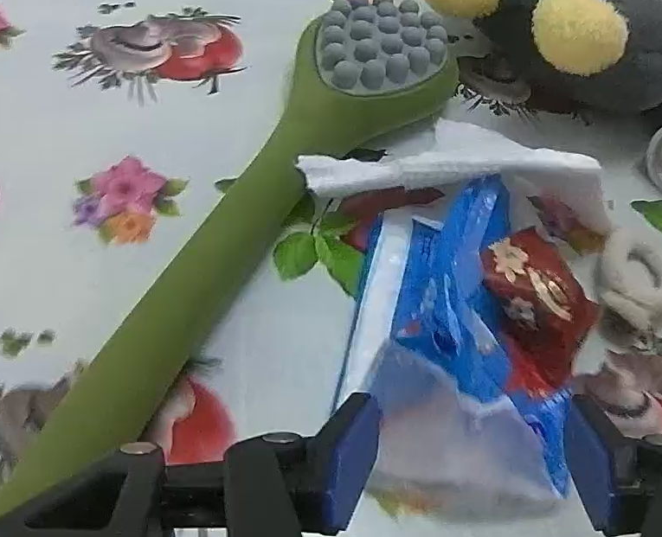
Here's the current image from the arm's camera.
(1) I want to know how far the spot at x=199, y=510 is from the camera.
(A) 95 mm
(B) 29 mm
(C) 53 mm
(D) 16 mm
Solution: A
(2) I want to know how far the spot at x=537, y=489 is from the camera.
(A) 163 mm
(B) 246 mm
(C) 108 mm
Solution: B
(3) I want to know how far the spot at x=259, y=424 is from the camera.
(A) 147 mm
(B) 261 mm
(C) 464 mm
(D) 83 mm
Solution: B
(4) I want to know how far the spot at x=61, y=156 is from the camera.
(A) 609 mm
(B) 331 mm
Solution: B
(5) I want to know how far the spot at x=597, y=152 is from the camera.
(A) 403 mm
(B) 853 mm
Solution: A
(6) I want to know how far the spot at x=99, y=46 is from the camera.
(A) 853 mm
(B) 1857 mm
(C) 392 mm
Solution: C
